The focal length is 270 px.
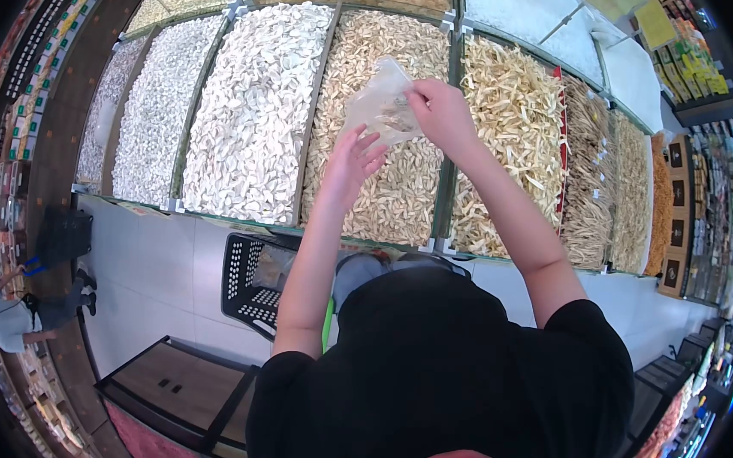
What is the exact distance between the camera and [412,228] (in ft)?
2.273

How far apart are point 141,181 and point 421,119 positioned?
86.1 centimetres

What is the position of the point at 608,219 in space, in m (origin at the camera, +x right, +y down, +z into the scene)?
(0.923, -0.037, 0.689)

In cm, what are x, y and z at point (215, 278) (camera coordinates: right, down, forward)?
(-95.7, 31.1, 145.9)

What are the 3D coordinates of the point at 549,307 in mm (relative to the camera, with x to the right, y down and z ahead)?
(260, 111, 297)

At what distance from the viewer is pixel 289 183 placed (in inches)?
24.95

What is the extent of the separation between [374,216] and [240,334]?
125.9cm

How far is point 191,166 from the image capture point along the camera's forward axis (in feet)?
2.034

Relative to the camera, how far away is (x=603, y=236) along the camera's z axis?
70.0cm

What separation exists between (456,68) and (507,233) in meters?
0.650

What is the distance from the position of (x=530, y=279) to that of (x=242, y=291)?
116.2 cm

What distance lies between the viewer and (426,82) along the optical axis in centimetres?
32.3

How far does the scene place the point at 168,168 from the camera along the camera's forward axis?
2.089ft

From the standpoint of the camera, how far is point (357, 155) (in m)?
0.485

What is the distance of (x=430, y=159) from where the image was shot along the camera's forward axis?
0.668 meters

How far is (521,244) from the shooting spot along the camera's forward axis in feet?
1.134
